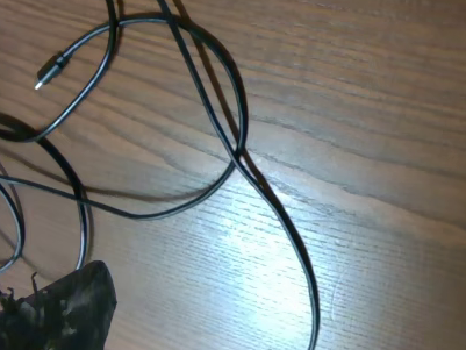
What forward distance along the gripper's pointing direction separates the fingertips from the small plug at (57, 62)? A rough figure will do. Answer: 20 centimetres.
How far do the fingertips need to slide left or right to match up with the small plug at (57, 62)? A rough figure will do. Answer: Estimate: 17 centimetres to the left.
